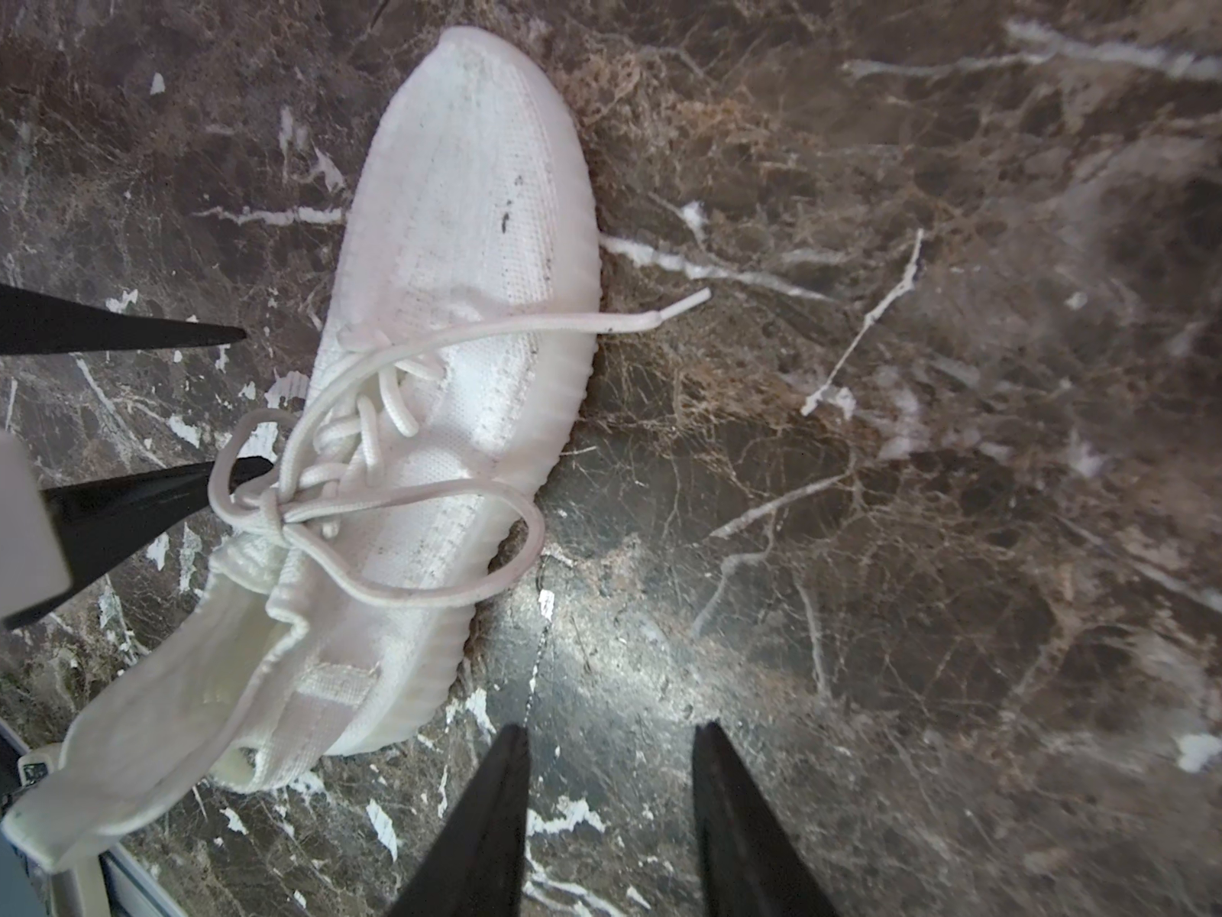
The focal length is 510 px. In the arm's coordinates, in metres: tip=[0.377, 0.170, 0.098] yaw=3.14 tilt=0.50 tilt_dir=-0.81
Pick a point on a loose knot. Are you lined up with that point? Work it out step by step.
Loose knot: at (270, 509)
Where the gripper would land: (695, 589)
Gap right in the image ≈ -0.111 m
Gap up in the image ≈ 0.032 m
Image right, in the arm's axes = (cos(yaw), sin(yaw)) = (cos(3.14), sin(3.14)) = (-1.000, 0.002)
Image up, in the arm's axes = (-sin(yaw), cos(yaw)) = (-0.002, -1.000)
Move = gap right · image right + gap up · image up = -0.111 · (-1.000, 0.002) + 0.032 · (-0.002, -1.000) = (0.111, -0.032) m
New position = tip + move = (0.377, 0.170) + (0.111, -0.032) = (0.488, 0.138) m
Distance to move = √(0.111² + (-0.032)²) = 0.116 m
Lined up (within 0.02 m)? 0.116 ≥ 0.02, so no
